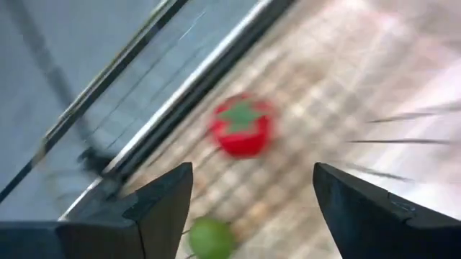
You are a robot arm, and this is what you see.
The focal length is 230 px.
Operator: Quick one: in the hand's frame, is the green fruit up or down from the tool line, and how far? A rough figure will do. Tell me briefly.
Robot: Approximately 126 mm down.
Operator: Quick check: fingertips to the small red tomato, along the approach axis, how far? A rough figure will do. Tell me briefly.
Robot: 109 mm more.
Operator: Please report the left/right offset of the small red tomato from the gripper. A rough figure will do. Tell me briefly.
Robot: Maybe 3 mm left.
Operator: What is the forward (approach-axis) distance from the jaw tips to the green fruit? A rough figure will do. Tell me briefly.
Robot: 84 mm.
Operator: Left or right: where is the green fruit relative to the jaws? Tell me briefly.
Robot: Left, I think.
